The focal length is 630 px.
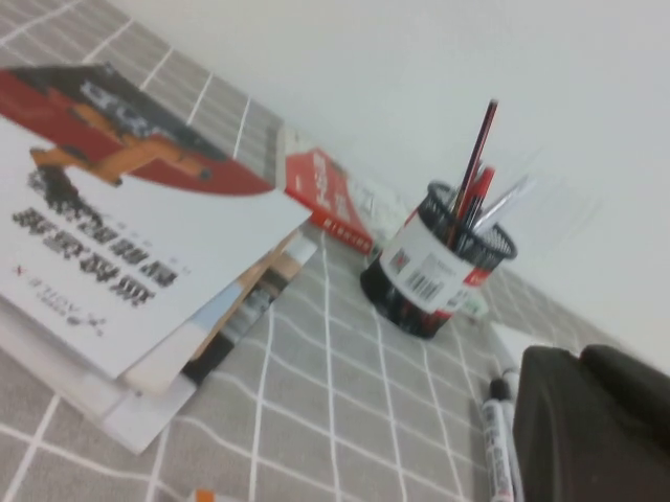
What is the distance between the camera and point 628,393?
0.309ft

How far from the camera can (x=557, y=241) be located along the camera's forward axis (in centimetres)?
83.3

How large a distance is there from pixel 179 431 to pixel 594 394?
0.760 ft

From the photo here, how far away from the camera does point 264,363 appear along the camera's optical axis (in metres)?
0.366

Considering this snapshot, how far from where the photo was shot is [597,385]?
0.098 meters

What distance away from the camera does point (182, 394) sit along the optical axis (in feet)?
1.003

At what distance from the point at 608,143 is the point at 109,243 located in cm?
63.7

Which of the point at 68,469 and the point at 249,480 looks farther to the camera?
the point at 249,480

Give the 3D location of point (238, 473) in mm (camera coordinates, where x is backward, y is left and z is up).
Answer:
(-293, 42, -98)

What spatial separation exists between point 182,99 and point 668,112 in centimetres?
55.4

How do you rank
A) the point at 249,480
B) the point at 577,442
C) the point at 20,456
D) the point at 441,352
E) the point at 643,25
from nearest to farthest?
the point at 577,442 → the point at 20,456 → the point at 249,480 → the point at 441,352 → the point at 643,25

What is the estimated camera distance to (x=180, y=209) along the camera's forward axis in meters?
0.409

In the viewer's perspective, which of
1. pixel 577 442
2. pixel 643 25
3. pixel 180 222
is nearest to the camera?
pixel 577 442

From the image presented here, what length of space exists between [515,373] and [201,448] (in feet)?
1.055

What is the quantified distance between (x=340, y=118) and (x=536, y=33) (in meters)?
0.233

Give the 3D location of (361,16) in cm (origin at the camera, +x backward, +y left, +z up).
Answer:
(-68.9, -3.6, 26.3)

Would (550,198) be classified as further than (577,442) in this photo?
Yes

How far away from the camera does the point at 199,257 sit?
0.376 m

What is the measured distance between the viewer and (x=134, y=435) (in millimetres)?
273

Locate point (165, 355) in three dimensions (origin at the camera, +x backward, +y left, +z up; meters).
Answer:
(-0.297, 0.076, -0.045)

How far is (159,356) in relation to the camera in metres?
0.294

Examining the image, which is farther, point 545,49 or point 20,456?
point 545,49

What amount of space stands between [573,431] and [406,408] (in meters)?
0.351
